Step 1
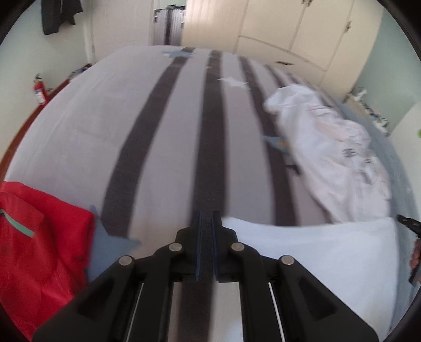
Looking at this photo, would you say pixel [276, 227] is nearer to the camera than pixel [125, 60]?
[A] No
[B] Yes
[B] Yes
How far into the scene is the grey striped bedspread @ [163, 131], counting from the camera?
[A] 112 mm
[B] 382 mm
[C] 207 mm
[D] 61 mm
[C] 207 mm
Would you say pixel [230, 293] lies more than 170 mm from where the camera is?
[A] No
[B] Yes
[A] No
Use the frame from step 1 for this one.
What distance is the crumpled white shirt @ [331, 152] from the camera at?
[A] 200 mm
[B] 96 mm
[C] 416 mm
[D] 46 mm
[A] 200 mm
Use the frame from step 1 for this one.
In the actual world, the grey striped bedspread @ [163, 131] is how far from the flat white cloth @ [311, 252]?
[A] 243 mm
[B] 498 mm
[A] 243 mm
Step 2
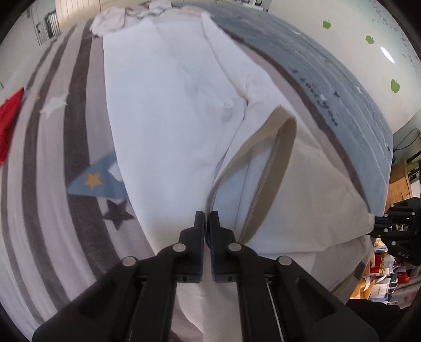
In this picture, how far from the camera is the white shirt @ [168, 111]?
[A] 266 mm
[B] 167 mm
[B] 167 mm
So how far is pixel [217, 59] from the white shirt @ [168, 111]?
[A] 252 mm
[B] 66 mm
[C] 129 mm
[C] 129 mm
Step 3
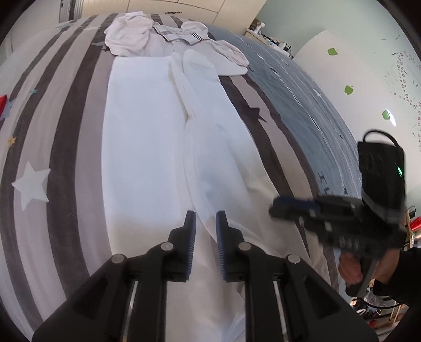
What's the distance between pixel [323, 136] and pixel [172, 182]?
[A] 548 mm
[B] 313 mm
[A] 548 mm
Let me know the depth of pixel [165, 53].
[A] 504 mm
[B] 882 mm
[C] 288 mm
[C] 288 mm
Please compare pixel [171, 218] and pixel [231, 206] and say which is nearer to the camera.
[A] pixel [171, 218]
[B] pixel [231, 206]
[A] pixel [171, 218]
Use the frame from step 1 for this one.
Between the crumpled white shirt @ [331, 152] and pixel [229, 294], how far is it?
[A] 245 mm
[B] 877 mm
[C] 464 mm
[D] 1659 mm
[A] 245 mm
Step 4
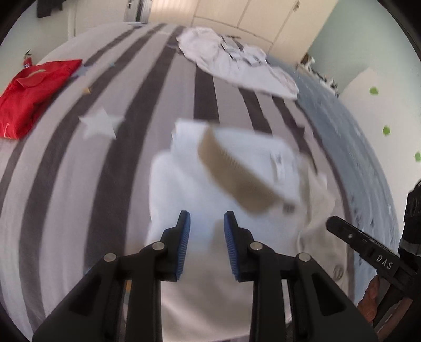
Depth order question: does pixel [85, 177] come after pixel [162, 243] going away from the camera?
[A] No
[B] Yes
[B] Yes
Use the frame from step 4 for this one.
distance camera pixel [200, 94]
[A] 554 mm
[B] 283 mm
[B] 283 mm
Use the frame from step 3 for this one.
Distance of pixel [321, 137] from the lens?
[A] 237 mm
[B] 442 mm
[B] 442 mm
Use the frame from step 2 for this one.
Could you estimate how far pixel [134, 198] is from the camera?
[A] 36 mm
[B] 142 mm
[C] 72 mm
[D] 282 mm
[B] 142 mm
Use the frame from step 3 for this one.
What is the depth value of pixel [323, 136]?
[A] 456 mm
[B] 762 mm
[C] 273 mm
[A] 456 mm
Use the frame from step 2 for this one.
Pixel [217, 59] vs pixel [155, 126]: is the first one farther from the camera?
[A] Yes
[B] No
[A] Yes
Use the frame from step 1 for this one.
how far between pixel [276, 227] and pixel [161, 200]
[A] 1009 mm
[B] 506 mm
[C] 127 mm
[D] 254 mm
[C] 127 mm
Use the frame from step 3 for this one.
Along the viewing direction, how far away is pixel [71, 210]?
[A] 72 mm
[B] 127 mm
[B] 127 mm
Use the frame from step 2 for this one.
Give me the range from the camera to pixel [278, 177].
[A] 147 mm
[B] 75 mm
[A] 147 mm
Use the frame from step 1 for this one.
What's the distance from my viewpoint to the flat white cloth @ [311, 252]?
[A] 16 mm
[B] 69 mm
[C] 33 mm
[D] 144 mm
[D] 144 mm
